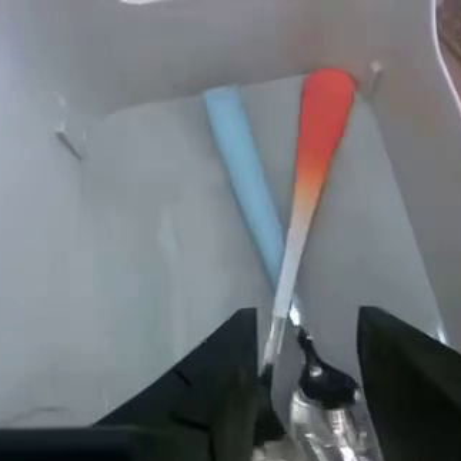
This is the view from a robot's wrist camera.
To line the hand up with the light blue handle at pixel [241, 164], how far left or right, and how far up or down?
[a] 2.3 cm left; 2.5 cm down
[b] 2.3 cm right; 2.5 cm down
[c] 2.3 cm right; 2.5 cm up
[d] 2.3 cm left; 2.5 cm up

d

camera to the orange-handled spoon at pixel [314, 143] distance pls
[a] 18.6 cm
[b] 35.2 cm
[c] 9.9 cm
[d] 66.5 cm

a

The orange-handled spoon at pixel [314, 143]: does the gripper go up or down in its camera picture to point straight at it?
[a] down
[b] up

b

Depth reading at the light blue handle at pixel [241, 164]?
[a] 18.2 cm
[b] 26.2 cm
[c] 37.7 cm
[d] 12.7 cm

a

